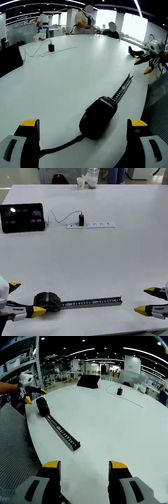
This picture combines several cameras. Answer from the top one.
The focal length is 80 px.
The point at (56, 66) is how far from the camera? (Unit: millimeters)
368
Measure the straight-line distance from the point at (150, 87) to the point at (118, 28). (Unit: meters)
5.524
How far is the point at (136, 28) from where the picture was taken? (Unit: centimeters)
332.3
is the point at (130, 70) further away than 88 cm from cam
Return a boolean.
false
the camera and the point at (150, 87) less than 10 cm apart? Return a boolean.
false
